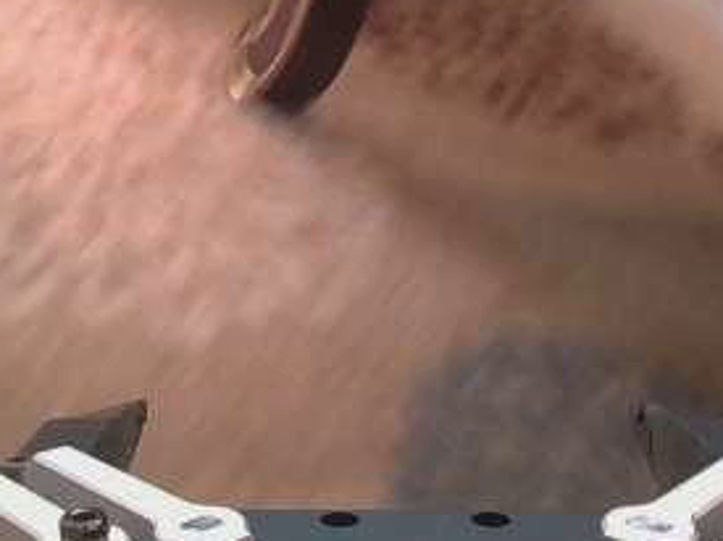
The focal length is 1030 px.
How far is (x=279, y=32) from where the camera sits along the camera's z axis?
820 millimetres

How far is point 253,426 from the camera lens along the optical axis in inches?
21.43

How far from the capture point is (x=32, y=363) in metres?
0.522

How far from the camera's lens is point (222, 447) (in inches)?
20.64

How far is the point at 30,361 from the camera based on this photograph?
522mm

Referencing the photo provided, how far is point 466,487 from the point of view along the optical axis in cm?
56.1

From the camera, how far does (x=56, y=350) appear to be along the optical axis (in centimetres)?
53.6
